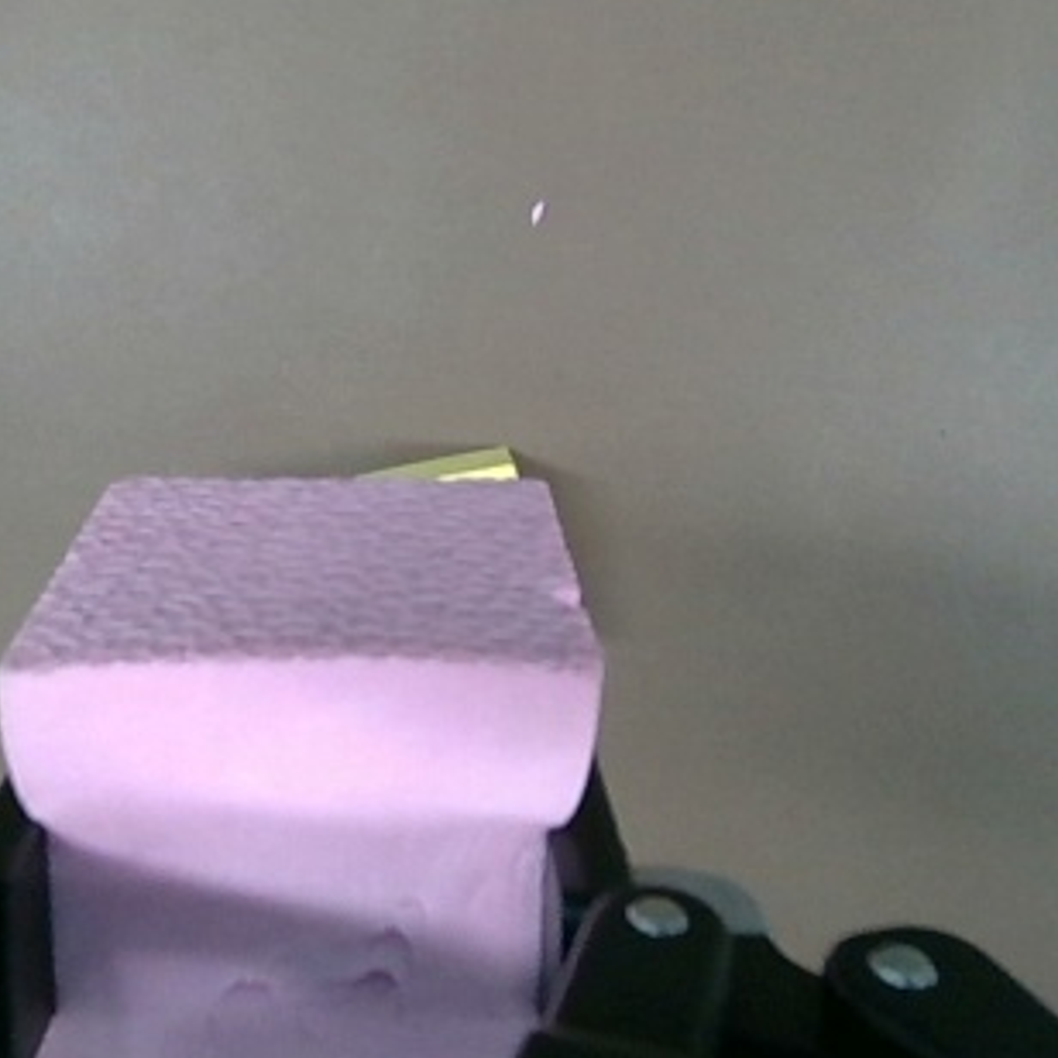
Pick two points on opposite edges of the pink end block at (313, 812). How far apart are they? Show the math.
Real size: about 5.4 cm
Edges: (32, 812), (568, 812)
Apparent size = 568 - 32 = 536 px
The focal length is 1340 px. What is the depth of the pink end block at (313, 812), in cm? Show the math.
Distance = focal length * real size / apparent size = 1340 * 5.4 / 536 = 13.5 cm
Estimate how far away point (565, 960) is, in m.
0.122
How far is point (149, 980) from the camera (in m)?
0.136
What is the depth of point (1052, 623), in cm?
50.3
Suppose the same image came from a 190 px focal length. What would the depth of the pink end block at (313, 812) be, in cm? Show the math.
Distance = focal length * real size / apparent size = 190 * 5.4 / 536 = 1.9 cm
